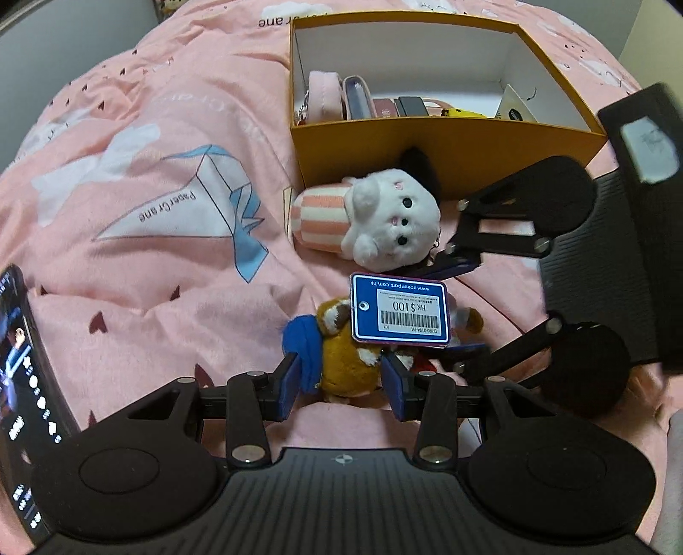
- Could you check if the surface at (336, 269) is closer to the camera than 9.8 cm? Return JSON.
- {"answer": false}
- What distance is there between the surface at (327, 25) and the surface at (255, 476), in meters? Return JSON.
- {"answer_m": 0.395}
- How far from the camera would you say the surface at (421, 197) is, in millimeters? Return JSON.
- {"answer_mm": 210}
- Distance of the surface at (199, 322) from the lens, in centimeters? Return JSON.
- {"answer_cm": 15.2}
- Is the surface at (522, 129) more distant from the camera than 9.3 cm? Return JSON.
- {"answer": true}
